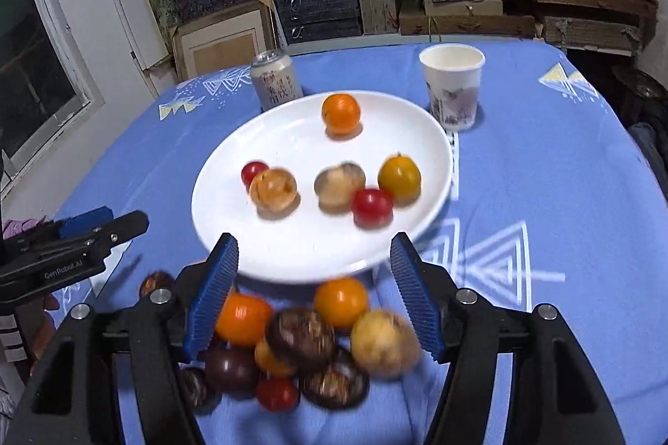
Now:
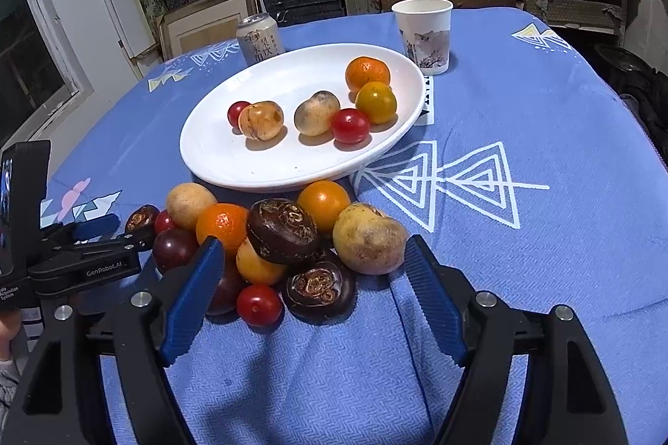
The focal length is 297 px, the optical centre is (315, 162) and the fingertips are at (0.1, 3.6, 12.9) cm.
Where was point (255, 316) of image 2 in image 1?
[273, 406]
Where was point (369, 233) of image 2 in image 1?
[386, 349]
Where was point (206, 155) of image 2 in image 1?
[218, 219]
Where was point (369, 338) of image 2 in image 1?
[378, 425]
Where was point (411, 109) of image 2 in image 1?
[438, 191]
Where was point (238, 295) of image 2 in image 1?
[256, 385]
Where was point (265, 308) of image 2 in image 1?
[283, 400]
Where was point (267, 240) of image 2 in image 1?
[287, 352]
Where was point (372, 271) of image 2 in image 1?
[385, 375]
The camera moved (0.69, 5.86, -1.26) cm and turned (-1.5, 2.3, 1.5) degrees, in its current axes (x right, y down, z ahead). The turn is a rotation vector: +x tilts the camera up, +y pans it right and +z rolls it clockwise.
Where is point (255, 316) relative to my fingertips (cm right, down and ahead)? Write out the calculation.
Same point in image 1: (273, 406)
Lens distortion: too large to triangulate
Depth by eye: about 15.0 cm
Right of the camera: about -3.4 cm
Down from the camera: about 8.7 cm
Offset = (right, down, depth) - fingertips = (-3.4, 8.7, 15.0) - (0.1, 3.6, 12.9) = (-3.5, 5.1, 2.1) cm
Between the fingers? no
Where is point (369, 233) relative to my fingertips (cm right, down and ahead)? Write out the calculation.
Same point in image 1: (386, 349)
Lens distortion: too large to triangulate
Depth by eye: about 14.9 cm
Right of the camera: about 2.8 cm
Down from the camera: about 3.7 cm
Offset = (right, down, depth) - fingertips = (2.8, 3.7, 14.9) - (0.1, 3.6, 12.9) = (2.7, 0.1, 2.0) cm
Between the fingers? no
